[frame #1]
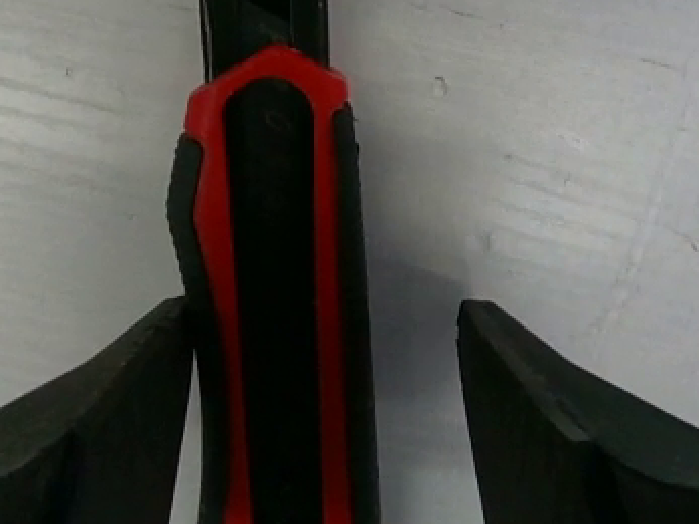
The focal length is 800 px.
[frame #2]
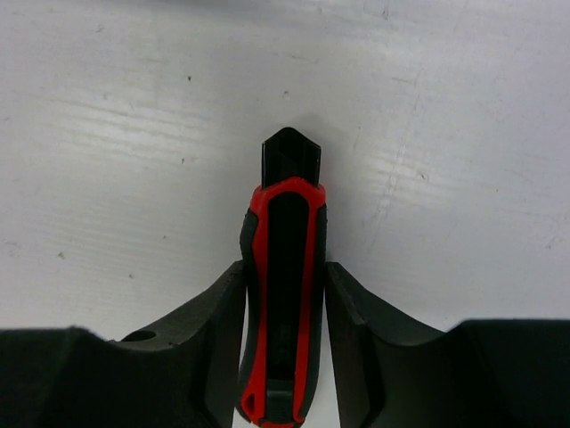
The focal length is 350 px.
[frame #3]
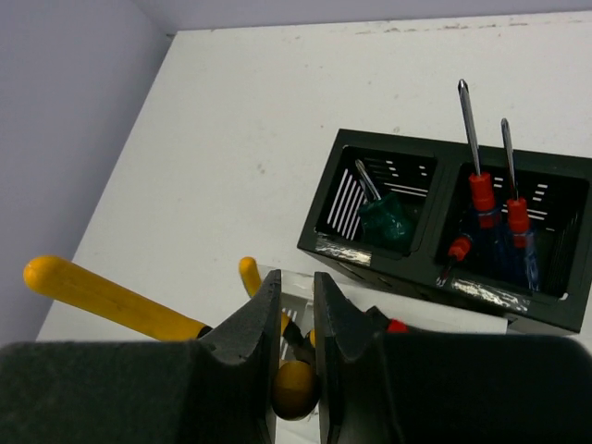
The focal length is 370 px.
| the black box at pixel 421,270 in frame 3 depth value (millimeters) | 241 |
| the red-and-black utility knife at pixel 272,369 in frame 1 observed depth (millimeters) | 131 |
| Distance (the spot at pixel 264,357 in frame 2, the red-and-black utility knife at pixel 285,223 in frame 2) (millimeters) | 55 |
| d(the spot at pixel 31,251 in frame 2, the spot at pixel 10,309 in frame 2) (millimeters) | 39 |
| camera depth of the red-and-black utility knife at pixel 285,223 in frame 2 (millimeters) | 121 |
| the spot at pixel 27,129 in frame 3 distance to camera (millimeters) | 535 |
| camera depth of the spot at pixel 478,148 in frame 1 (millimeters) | 141 |
